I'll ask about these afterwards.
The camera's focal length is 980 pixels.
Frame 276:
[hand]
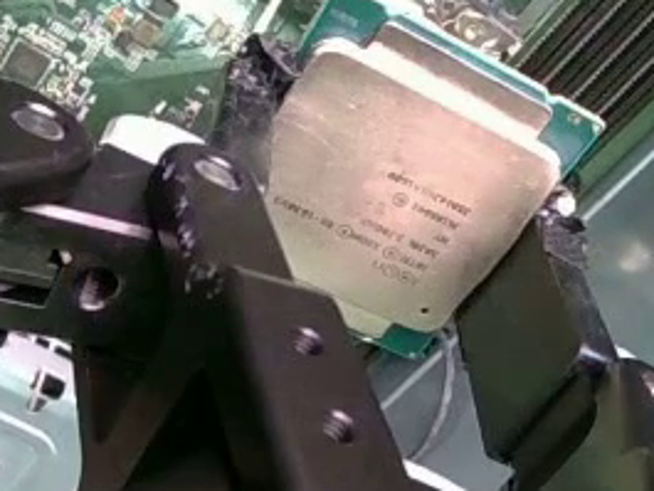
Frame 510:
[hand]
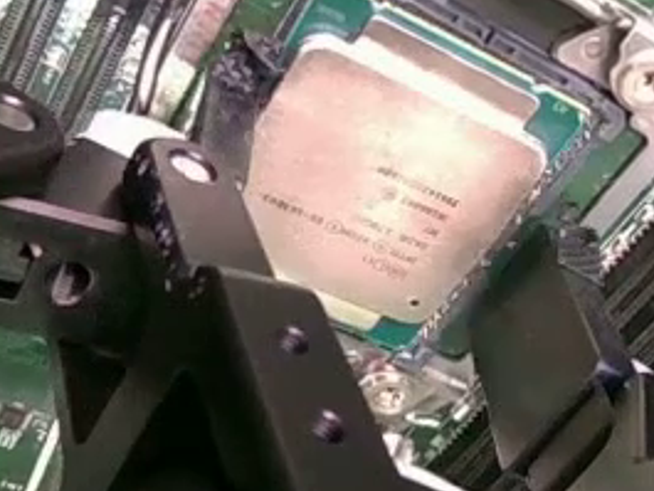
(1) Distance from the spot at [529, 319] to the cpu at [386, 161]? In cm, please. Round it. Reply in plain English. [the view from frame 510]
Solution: Somewhere around 3 centimetres.
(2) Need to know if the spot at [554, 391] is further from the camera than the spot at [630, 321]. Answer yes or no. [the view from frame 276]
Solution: no
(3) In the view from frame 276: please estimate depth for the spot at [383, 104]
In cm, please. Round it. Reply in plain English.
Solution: 14 centimetres, roughly.
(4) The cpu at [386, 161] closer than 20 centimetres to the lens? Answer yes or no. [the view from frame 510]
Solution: yes
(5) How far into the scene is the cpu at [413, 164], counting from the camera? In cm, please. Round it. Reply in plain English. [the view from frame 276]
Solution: The camera is 14 centimetres from the cpu at [413, 164].
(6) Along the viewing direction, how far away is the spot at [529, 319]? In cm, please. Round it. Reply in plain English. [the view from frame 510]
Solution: The spot at [529, 319] sits about 14 centimetres away.
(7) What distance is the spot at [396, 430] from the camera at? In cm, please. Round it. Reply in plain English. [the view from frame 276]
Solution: About 34 centimetres.
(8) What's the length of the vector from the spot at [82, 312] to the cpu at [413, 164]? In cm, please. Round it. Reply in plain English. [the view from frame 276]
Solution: Roughly 6 centimetres.
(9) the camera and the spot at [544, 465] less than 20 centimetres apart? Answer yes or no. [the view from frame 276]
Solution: yes
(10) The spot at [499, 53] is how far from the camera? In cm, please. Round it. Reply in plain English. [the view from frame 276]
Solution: Close to 28 centimetres.
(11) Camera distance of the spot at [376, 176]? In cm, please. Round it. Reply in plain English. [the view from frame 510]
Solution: 15 centimetres.
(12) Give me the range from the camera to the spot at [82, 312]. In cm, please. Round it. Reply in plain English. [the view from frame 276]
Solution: It's 11 centimetres away.
